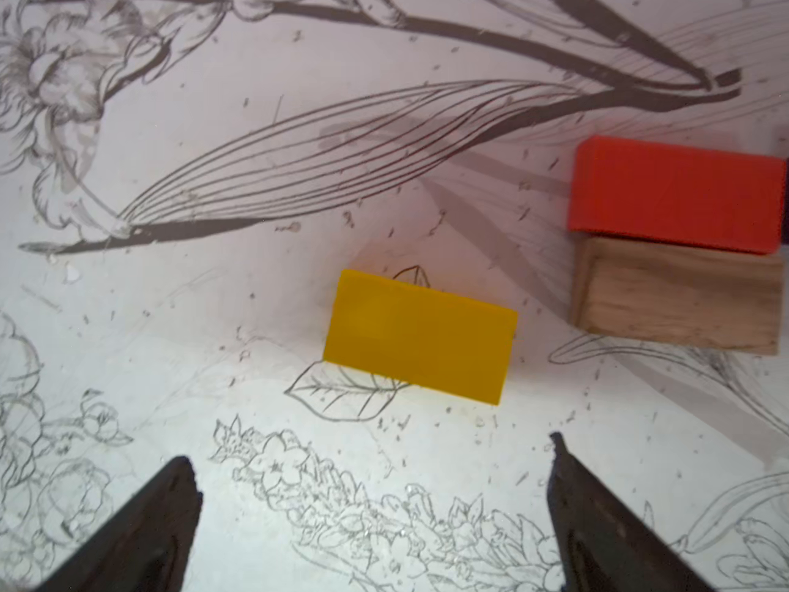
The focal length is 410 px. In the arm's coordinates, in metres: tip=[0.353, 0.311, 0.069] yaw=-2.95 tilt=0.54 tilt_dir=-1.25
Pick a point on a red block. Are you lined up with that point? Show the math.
Red block: at (675, 193)
Spot straight below the gripper: (384, 405)
Gap right in the image ≈ 0.095 m
Gap up in the image ≈ 0.069 m
Image right, in the arm's axes = (cos(yaw), sin(yaw)) = (cos(-2.95), sin(-2.95)) = (-0.982, -0.190)
Image up, in the arm's axes = (-sin(yaw), cos(yaw)) = (0.190, -0.982)
Move = gap right · image right + gap up · image up = 0.095 · (-0.982, -0.190) + 0.069 · (0.190, -0.982) = (-0.080, -0.086) m
Target = tip + move = (0.353, 0.311) + (-0.080, -0.086) = (0.273, 0.225) m
Distance to move = √((-0.080)² + (-0.086)²) = 0.117 m
Lined up (within 0.02 m)? 0.117 ≥ 0.02, so no
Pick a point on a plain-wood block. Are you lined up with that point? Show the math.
Plain-wood block: at (678, 296)
Spot straight below the gripper: (384, 405)
Gap right in the image ≈ 0.095 m
Gap up in the image ≈ 0.039 m
Image right, in the arm's axes = (cos(yaw), sin(yaw)) = (cos(-2.95), sin(-2.95)) = (-0.982, -0.190)
Image up, in the arm's axes = (-sin(yaw), cos(yaw)) = (0.190, -0.982)
Move = gap right · image right + gap up · image up = 0.095 · (-0.982, -0.190) + 0.039 · (0.190, -0.982) = (-0.086, -0.056) m
Target = tip + move = (0.353, 0.311) + (-0.086, -0.056) = (0.267, 0.255) m
Distance to move = √((-0.086)² + (-0.056)²) = 0.103 m
Lined up (within 0.02 m)? 0.103 ≥ 0.02, so no
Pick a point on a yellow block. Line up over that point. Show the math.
Yellow block: at (420, 336)
Spot straight below the gripper: (384, 405)
Gap right in the image ≈ 0.012 m
Gap up in the image ≈ 0.025 m
Image right, in the arm's axes = (cos(yaw), sin(yaw)) = (cos(-2.95), sin(-2.95)) = (-0.982, -0.190)
Image up, in the arm's axes = (-sin(yaw), cos(yaw)) = (0.190, -0.982)
Move = gap right · image right + gap up · image up = 0.012 · (-0.982, -0.190) + 0.025 · (0.190, -0.982) = (-0.007, -0.027) m
Target = tip + move = (0.353, 0.311) + (-0.007, -0.027) = (0.346, 0.284) m
Distance to move = √((-0.007)² + (-0.027)²) = 0.028 m
Lined up already (within 0.02 m)? 0.028 ≥ 0.02, so no
